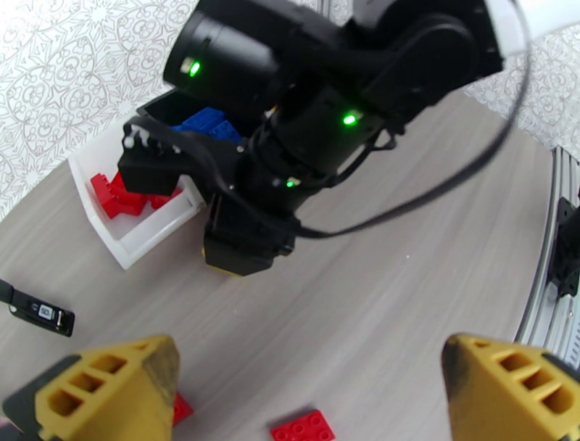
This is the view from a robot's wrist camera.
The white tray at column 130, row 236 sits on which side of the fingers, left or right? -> left
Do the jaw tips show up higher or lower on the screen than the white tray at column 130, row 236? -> lower
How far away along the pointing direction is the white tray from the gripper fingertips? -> 17.6 centimeters
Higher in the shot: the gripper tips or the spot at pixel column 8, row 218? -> the spot at pixel column 8, row 218
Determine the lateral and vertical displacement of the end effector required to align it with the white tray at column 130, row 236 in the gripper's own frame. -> 18.5 centimeters to the left, 6.7 centimeters down
